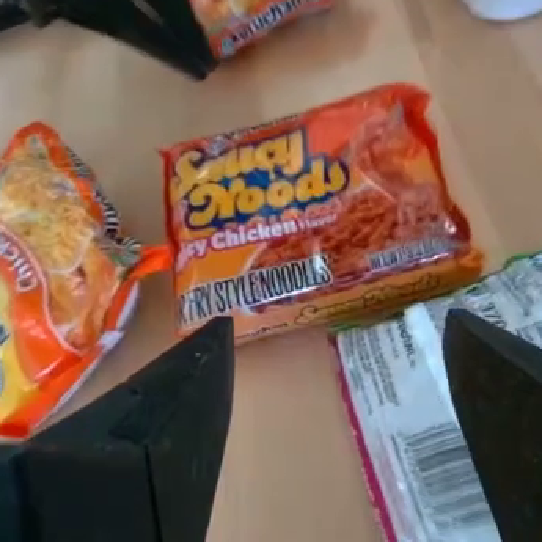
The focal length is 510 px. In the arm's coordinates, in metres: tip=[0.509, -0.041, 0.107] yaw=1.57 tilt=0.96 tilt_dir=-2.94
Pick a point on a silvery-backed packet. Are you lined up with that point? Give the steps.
Silvery-backed packet: pixel (399, 401)
Going straight down, the gripper lands at: (376, 435)
Error right in the image ≈ 0.010 m
Error up in the image ≈ 0.010 m
Image right, in the arm's axes = (cos(yaw), sin(yaw)) = (cos(1.57), sin(1.57)) = (0.001, 1.000)
Image up, in the arm's axes = (-sin(yaw), cos(yaw)) = (-1.000, 0.001)
Move = error right · image right + error up · image up = 0.010 · (0.001, 1.000) + 0.010 · (-1.000, 0.001) = (-0.010, 0.010) m
Goal = tip + move = (0.509, -0.041) + (-0.010, 0.010) = (0.499, -0.031) m
Length of the move = √((-0.010)² + 0.010²) = 0.014 m
Lined up (within 0.02 m)? 0.014 < 0.02, so yes
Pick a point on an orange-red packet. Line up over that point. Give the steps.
Orange-red packet: pixel (316, 205)
Going straight down, the gripper lands at: (376, 435)
Error right in the image ≈ -0.015 m
Error up in the image ≈ 0.094 m
Image right, in the arm's axes = (cos(yaw), sin(yaw)) = (cos(1.57), sin(1.57)) = (0.001, 1.000)
Image up, in the arm's axes = (-sin(yaw), cos(yaw)) = (-1.000, 0.001)
Move = error right · image right + error up · image up = -0.015 · (0.001, 1.000) + 0.094 · (-1.000, 0.001) = (-0.094, -0.015) m
Goal = tip + move = (0.509, -0.041) + (-0.094, -0.015) = (0.415, -0.056) m
Length of the move = √((-0.094)² + (-0.015)²) = 0.095 m
Lined up to begin with (within 0.02 m)? 0.095 ≥ 0.02, so no
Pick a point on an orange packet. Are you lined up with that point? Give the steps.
Orange packet: pixel (32, 291)
Going straight down, the gripper lands at: (376, 435)
Error right in the image ≈ -0.150 m
Error up in the image ≈ 0.071 m
Image right, in the arm's axes = (cos(yaw), sin(yaw)) = (cos(1.57), sin(1.57)) = (0.001, 1.000)
Image up, in the arm's axes = (-sin(yaw), cos(yaw)) = (-1.000, 0.001)
Move = error right · image right + error up · image up = -0.150 · (0.001, 1.000) + 0.071 · (-1.000, 0.001) = (-0.071, -0.150) m
Goal = tip + move = (0.509, -0.041) + (-0.071, -0.150) = (0.438, -0.191) m
Length of the move = √((-0.071)² + (-0.150)²) = 0.166 m
Lined up (within 0.02 m)? 0.166 ≥ 0.02, so no
